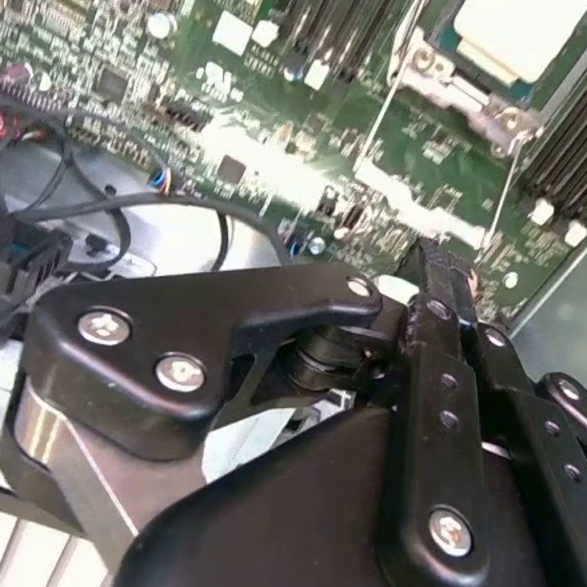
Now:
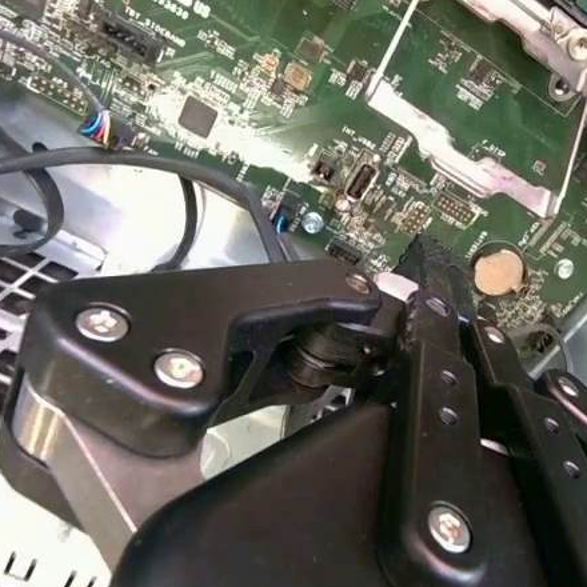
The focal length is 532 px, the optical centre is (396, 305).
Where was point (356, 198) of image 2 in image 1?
[350, 228]
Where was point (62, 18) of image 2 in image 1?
[136, 101]
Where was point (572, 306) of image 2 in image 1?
[519, 308]
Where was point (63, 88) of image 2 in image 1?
[133, 149]
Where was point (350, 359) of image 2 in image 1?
moved
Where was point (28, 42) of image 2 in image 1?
[110, 118]
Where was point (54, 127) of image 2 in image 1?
[122, 174]
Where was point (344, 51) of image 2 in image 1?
[340, 123]
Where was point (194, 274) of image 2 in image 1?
on the gripper
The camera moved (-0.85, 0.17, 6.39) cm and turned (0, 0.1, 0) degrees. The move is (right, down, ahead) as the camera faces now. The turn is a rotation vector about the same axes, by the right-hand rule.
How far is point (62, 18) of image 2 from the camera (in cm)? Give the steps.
Same point in image 1: (136, 101)
Lens distortion: too large to triangulate
Estimated depth ≈ 16.4 cm
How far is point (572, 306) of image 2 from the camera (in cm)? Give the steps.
Same point in image 1: (519, 308)
Lens distortion: small
Corrected for the turn = (519, 308) rotated by (0, -0.1, 0) degrees = (518, 308)
Parallax in x = 518 - 572 = -54 px
Pixels from centre = 518 - 396 = 122 px
Depth = (focal length × move right - pixels from centre × move ahead) / parallax = (532 × (-0.85) - 122 × 6.39) / (-54) = (-452.2 - 779.58) / (-54) = -1231.78 / (-54) = 22.8 cm
